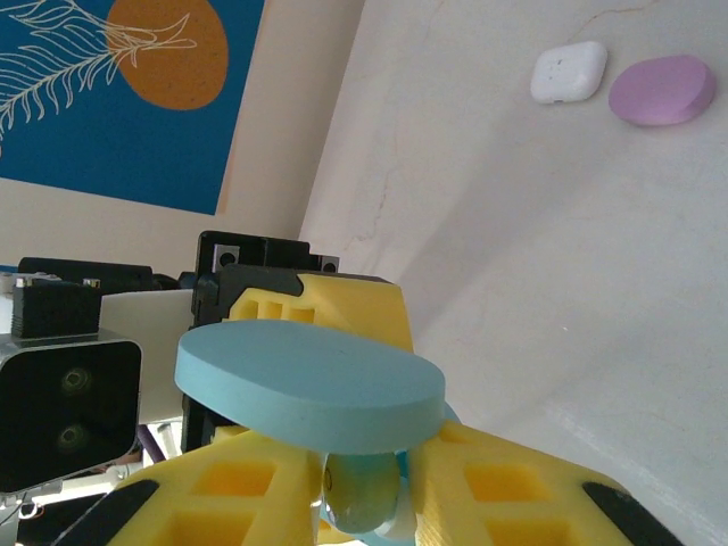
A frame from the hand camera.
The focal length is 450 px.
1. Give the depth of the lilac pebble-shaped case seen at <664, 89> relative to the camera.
28.9 centimetres
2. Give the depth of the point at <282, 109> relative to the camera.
72.2 centimetres
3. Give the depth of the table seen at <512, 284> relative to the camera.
39.8 centimetres
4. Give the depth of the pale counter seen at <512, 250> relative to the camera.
40.2 centimetres
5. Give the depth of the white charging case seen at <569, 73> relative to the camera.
35.2 centimetres
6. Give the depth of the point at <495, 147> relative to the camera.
43.1 centimetres
